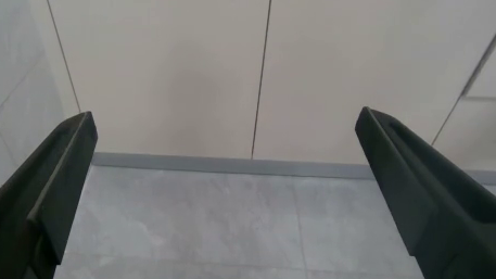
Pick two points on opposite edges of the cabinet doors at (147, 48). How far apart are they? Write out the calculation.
Physical size ≈ 40.6 cm
Edge pixels: (63, 48), (263, 48)
Apparent size = 263 - 63 = 200 px
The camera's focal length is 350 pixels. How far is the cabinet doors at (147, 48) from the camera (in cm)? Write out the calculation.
Distance = focal length × physical size / apparent size = 350 × 40.6 / 200 = 71.0 cm
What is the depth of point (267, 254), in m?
0.86
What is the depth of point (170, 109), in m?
0.82
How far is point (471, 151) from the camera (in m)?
0.86
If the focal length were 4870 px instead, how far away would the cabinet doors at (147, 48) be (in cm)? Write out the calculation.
Distance = focal length × physical size / apparent size = 4870 × 40.6 / 200 = 988.6 cm
